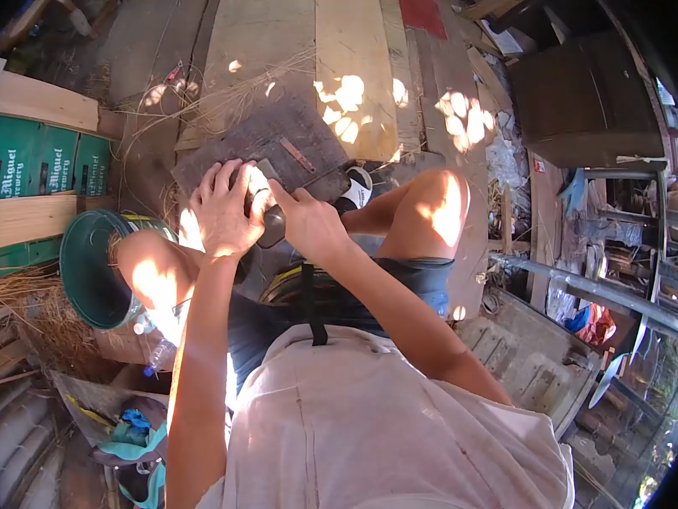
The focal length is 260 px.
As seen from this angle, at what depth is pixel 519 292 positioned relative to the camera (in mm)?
1240

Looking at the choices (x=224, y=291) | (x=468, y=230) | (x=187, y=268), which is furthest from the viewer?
(x=468, y=230)

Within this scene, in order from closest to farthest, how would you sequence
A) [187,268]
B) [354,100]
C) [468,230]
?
[187,268] → [354,100] → [468,230]

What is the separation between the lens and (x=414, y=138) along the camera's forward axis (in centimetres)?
84.5

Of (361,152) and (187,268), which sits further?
(361,152)

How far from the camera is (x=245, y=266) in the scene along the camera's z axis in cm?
78.1

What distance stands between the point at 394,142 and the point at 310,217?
2.061 ft

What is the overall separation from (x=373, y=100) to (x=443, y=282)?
0.692 m

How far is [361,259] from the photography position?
1.134 ft

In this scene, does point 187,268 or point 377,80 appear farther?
point 377,80

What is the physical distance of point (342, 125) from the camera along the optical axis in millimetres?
778

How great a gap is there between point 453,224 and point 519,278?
4.008 ft

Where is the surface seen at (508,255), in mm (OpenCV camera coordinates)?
(871, -7, 1134)

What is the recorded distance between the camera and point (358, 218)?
0.660 metres

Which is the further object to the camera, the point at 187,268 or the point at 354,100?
the point at 354,100

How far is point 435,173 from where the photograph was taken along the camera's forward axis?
41.6 cm

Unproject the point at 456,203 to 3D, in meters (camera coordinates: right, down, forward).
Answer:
(0.192, -0.085, 0.389)

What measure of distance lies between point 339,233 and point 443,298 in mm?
241

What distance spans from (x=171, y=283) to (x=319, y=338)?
0.245m

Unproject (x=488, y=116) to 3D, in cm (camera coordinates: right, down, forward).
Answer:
(81.4, -75.0, 109.2)

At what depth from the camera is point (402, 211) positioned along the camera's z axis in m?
0.449

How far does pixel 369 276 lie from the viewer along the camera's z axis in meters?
0.337

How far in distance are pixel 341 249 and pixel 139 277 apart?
1.011 ft
